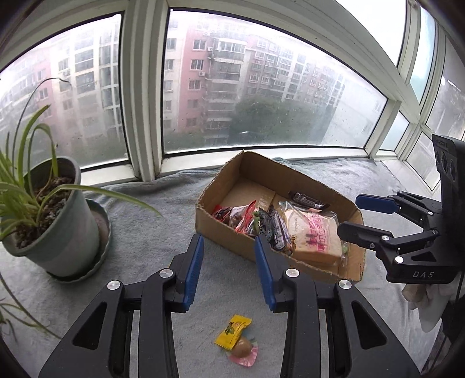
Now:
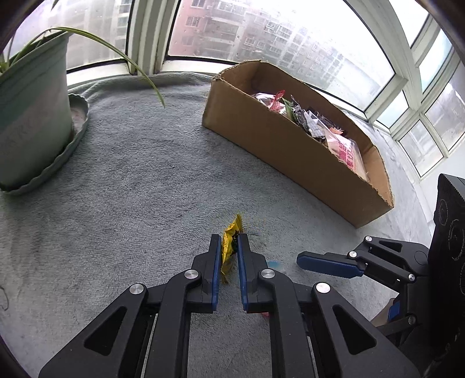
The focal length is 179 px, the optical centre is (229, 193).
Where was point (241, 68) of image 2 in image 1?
[223, 172]
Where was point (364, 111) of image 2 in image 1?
[363, 147]
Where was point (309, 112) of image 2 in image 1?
[285, 205]
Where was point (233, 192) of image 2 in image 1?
[218, 287]
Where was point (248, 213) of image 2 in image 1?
[228, 301]
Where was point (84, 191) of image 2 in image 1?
hidden
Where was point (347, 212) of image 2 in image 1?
hidden
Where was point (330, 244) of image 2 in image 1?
hidden
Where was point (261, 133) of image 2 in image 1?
[236, 244]
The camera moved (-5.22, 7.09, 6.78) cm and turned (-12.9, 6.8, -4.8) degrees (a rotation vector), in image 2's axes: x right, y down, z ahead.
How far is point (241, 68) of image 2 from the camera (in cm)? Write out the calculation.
In image 1: (223, 172)
Lens distortion: too large to triangulate
Estimated depth ≈ 19.6 cm
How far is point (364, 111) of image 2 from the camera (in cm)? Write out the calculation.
In image 1: (363, 147)
Lens distortion: too large to triangulate
Estimated depth ≈ 58.1 cm
